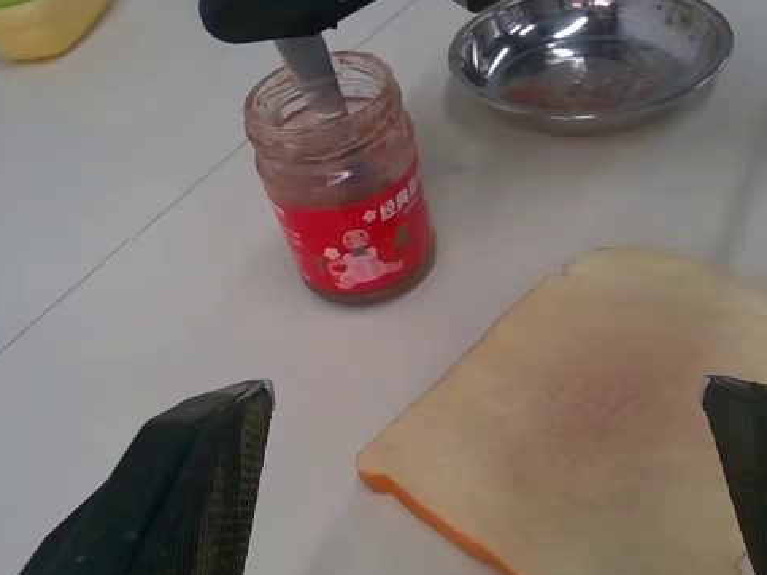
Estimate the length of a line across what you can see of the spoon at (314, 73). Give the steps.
Actual size ≈ 2.9 cm
Edge pixels: (297, 39), (337, 118)
Size in pixels = √((337 - 297)² + (118 - 39)²) = 89 px
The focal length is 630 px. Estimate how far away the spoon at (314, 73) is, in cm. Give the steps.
Depth = focal length × actual size / size in pixels = 630 × 2.9 / 89 = 20.5 cm
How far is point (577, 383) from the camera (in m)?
0.209
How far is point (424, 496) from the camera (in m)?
0.192
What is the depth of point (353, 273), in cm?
23.9
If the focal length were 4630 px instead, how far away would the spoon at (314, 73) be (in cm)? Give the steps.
Depth = focal length × actual size / size in pixels = 4630 × 2.9 / 89 = 150.9 cm
